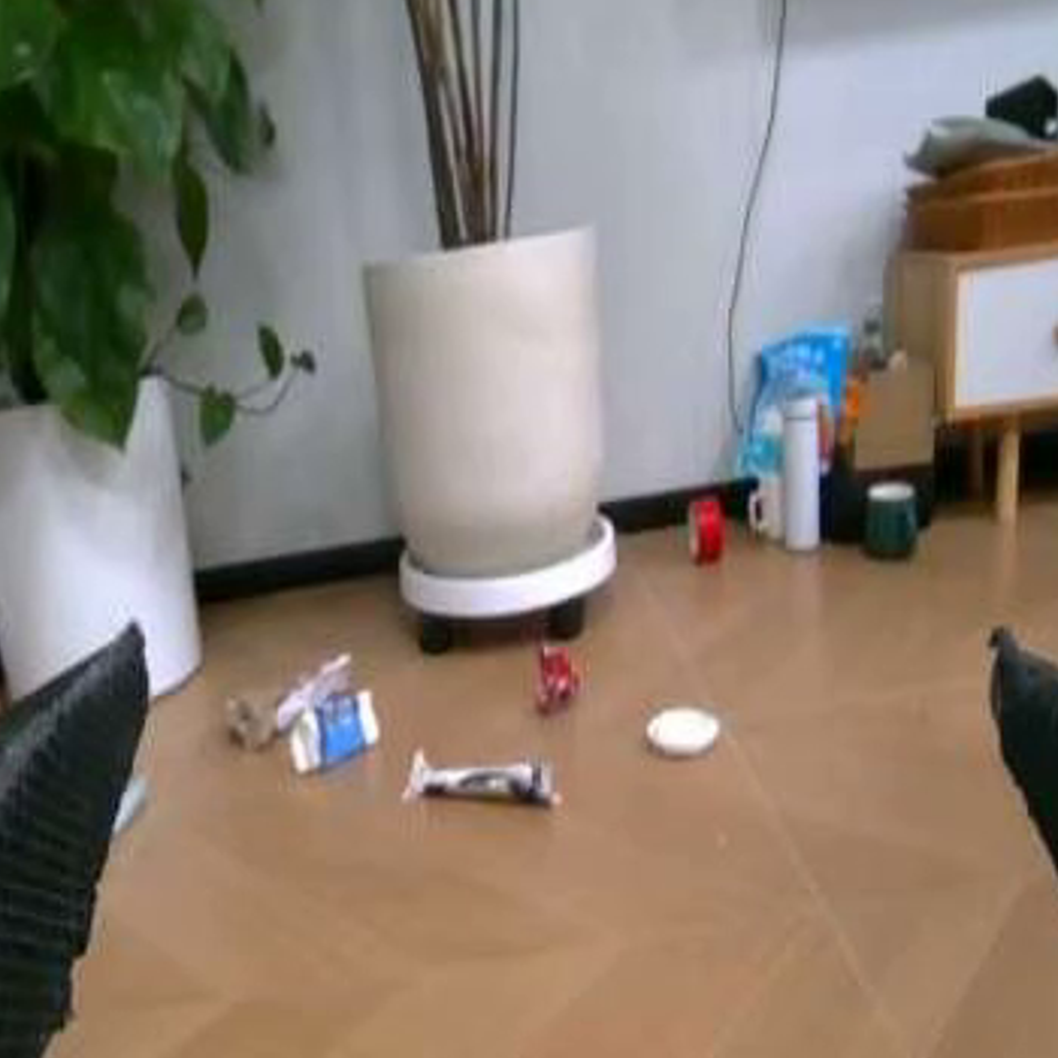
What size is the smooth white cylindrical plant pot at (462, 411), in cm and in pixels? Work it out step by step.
Real span ≈ 36.5 cm
Opposite edges: (381, 422), (600, 395)
Apparent span = sqrt((600 - 381)^2 + (422 - 395)^2) = 221 px
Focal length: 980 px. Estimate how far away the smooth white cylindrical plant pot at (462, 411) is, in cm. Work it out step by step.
Depth = focal length * real span / apparent span = 980 * 36.5 / 221 = 161.9 cm
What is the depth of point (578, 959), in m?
0.963
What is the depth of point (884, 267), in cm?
200.8
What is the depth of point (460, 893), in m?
1.091
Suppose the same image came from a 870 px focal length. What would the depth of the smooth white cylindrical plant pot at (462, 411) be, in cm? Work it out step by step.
Depth = focal length * real span / apparent span = 870 * 36.5 / 221 = 143.7 cm
